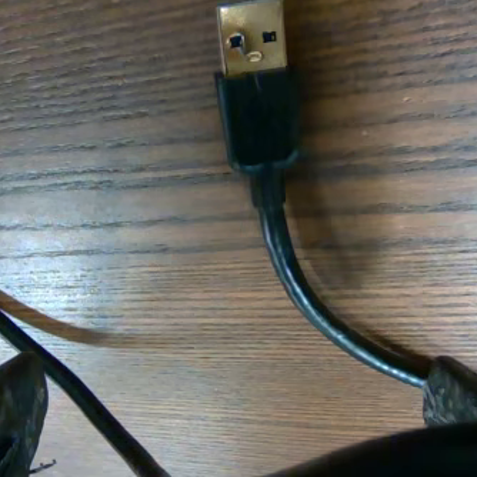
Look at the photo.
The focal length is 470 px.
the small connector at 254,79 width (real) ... 0.014 m
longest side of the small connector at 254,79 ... 0.032 m
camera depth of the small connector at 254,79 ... 0.088 m
